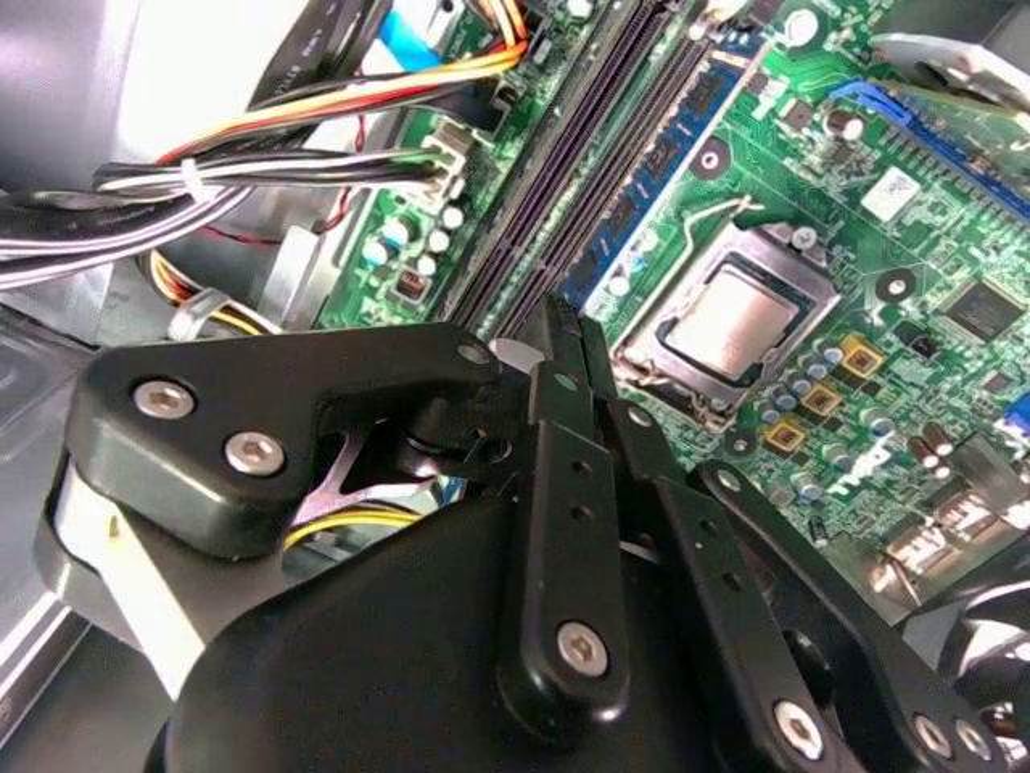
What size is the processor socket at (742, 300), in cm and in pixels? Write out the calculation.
Real span ≈ 6.4 cm
Endpoints: (659, 395), (789, 247)
Span in pixels = √((789 - 659)² + (395 - 247)²) = 197 px
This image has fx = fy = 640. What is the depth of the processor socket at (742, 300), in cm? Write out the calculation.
Distance from the camera = focal length · real span / span in pixels = 640 · 6.4 / 197 = 20.8 cm
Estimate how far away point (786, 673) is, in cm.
7.5
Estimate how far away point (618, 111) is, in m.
0.178
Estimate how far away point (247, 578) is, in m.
0.073
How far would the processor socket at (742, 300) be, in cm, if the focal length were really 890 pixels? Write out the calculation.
Distance from the camera = focal length · real span / span in pixels = 890 · 6.4 / 197 = 28.9 cm
